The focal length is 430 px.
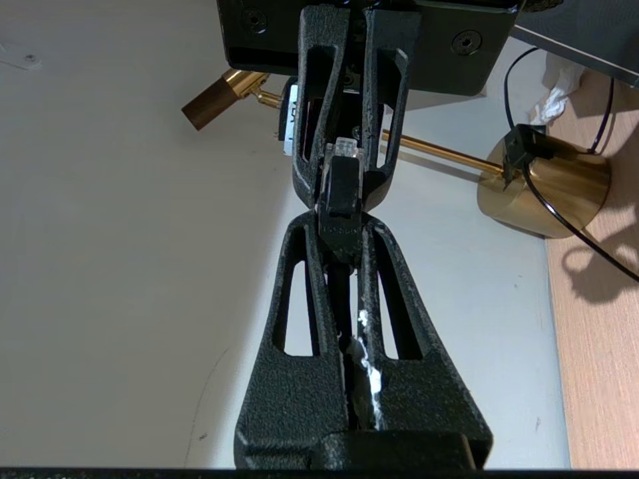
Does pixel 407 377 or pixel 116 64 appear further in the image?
pixel 116 64

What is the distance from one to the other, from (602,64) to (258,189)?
0.419 metres

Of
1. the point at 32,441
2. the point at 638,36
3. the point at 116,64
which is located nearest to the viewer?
the point at 32,441

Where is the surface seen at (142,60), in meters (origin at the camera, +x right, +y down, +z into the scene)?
(-0.261, -0.264, 0.628)

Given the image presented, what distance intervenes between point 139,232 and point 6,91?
273 millimetres

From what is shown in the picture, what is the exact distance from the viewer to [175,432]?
1.326ft

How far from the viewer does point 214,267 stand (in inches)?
19.67

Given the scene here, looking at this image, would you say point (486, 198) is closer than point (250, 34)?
No

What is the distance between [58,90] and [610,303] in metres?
0.741

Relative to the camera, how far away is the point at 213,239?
51.7 centimetres

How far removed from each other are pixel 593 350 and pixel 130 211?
0.570 meters

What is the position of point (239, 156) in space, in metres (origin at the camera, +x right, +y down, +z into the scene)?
(-0.108, -0.114, 0.589)

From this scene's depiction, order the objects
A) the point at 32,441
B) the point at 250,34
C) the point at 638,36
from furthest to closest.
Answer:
the point at 638,36 > the point at 32,441 > the point at 250,34

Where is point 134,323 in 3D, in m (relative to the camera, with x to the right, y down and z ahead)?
(-0.194, 0.088, 0.445)

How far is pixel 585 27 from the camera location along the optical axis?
0.464m

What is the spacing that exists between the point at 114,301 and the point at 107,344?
46mm

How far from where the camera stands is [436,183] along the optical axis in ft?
2.184

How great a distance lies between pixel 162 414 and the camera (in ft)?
1.343

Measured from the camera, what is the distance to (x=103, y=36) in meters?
0.632

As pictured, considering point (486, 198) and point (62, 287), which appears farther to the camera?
point (486, 198)

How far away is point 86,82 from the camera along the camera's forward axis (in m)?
0.583

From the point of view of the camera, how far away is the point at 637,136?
0.543m

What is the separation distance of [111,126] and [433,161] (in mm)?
471
